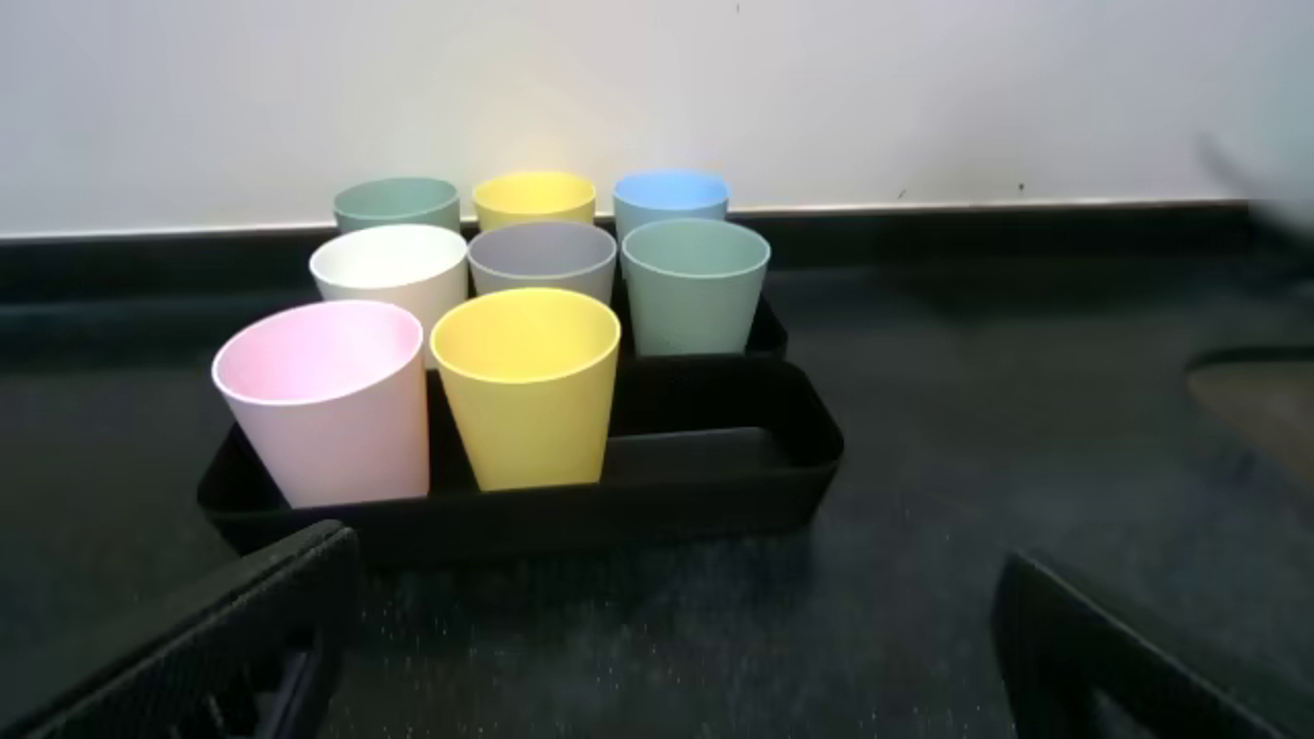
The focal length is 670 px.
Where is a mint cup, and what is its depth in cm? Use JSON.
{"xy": [694, 257], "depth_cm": 41.3}
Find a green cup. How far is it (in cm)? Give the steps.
Position in the image: (391, 202)
Opposite edges: (335, 204), (458, 204)
Size in pixels = 458 − 335 = 123 px
True size ≈ 7.9 cm
Distance = focal length × true size / size in pixels = 670 × 7.9 / 123 = 43.0 cm
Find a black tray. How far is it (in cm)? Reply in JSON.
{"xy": [727, 442], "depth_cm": 35.7}
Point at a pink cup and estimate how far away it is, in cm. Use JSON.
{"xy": [317, 372], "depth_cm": 30.9}
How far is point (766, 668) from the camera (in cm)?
25.1
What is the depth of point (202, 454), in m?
0.35
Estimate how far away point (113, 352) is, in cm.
43.7
